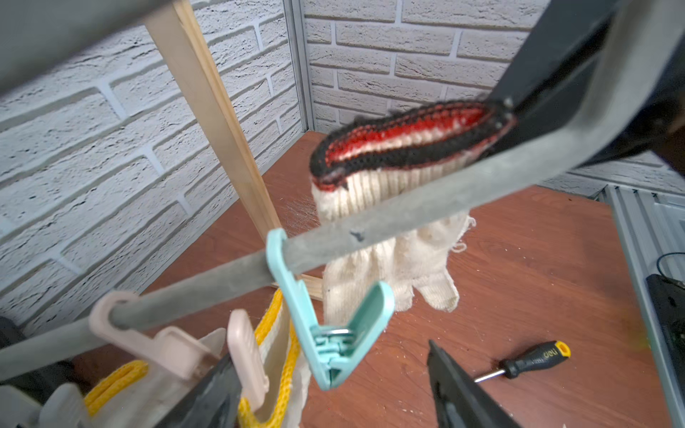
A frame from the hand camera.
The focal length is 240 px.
Could you tell me how far to the left or right the pink clip at (243, 348) is from the fingers? (in centimetres) No need to be exact.
Answer:
left by 3
please estimate depth for the pink clip at (243, 348)
(in centimetres) No need to be exact.
Answer:
8
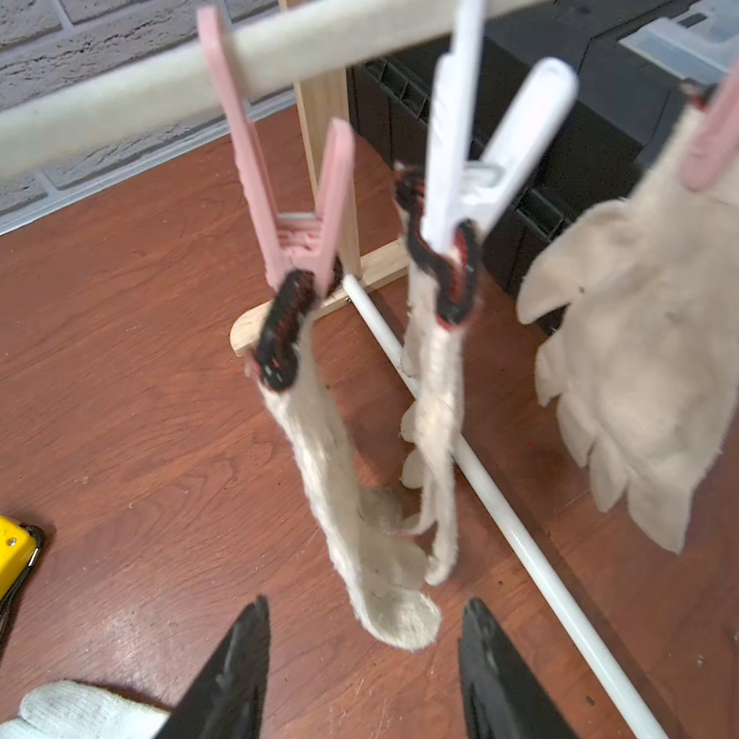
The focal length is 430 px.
Could you tell me how far to the left or right the off-white glove at (674, 267) is from the fingers? (in centimetres) No need to be exact.
Answer:
right by 11
please estimate depth for the off-white glove at (674, 267)
(in centimetres) No need to be exact.
Answer:
16
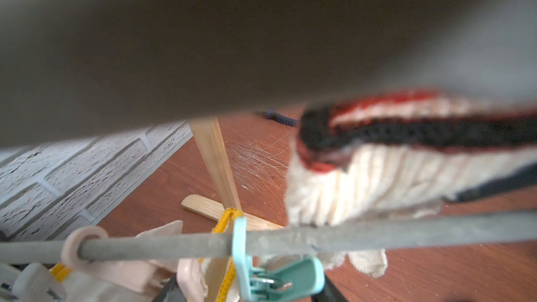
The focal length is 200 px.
please estimate depth for the pink clip at (192, 283)
(in centimetres) No need to be exact.
Answer:
8
